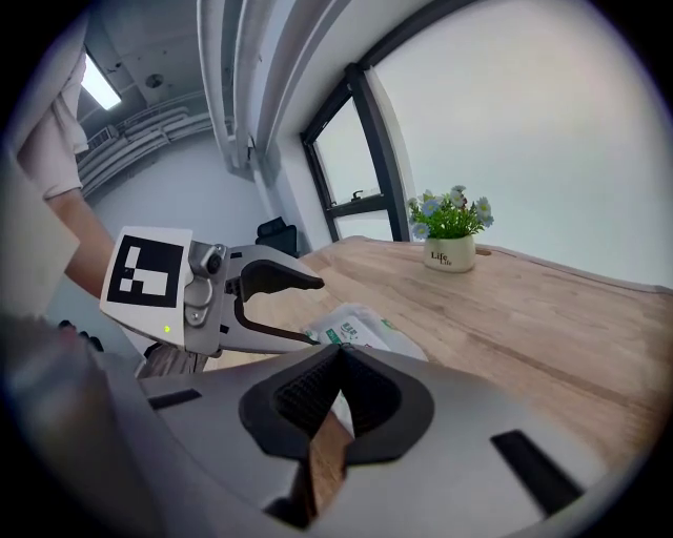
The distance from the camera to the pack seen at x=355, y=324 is 8.7 inches.
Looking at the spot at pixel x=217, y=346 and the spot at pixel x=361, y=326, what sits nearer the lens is the spot at pixel x=217, y=346.
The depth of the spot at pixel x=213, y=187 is 70.0 inches.
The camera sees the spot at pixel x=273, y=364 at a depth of 2.8 inches.
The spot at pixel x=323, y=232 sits 67.8 inches from the camera.
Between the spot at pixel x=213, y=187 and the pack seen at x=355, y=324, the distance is 106.9 inches.
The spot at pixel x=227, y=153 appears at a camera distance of 56.2 inches.
